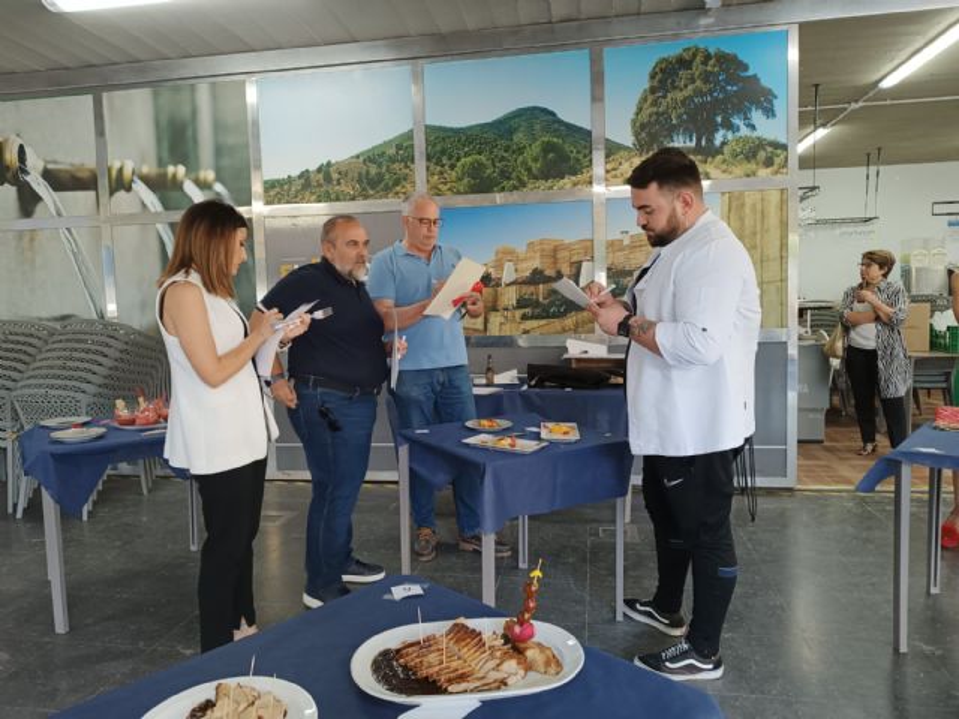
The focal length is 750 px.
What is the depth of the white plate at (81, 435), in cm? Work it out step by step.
Edges: (50, 436), (106, 431)
Physical span ≈ 24.8 cm
Span in the image = √((106 - 50)² + (436 - 431)²) = 56 px
Depth = focal length × physical span / span in the image = 750 × 24.8 / 56 = 332.1 cm
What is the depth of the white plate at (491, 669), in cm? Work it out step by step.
Edges: (350, 667), (584, 653)
Physical span ≈ 36.2 cm
Span in the image = √((584 - 350)² + (667 - 653)²) = 234 px
Depth = focal length × physical span / span in the image = 750 × 36.2 / 234 = 116.0 cm
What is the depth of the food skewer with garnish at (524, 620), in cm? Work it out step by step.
Edges: (538, 562), (527, 643)
Physical span ≈ 13.1 cm
Span in the image = √((538 - 527)² + (643 - 562)²) = 82 px
Depth = focal length × physical span / span in the image = 750 × 13.1 / 82 = 119.8 cm
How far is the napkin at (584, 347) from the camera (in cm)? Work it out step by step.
Edges: (566, 347), (607, 348)
Physical span ≈ 30.1 cm
Span in the image = √((607 - 566)² + (348 - 347)²) = 41 px
Depth = focal length × physical span / span in the image = 750 × 30.1 / 41 = 550.6 cm
